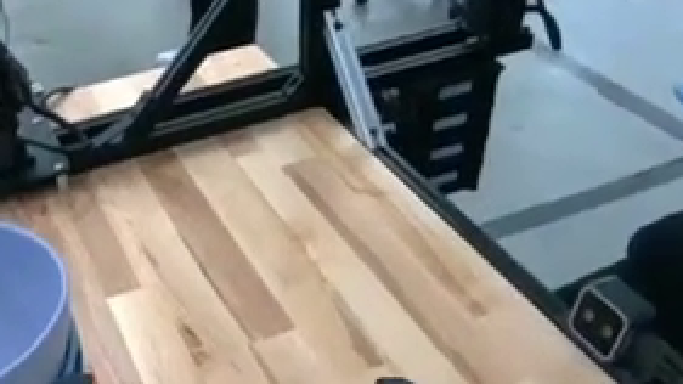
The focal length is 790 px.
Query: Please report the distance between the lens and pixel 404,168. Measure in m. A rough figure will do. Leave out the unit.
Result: 0.84
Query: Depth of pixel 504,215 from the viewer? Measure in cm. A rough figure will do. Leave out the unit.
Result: 232
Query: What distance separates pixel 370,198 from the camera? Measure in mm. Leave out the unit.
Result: 798
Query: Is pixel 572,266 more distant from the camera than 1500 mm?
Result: yes
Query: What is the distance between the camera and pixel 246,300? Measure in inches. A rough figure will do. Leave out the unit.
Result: 26
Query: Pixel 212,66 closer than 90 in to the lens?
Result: yes
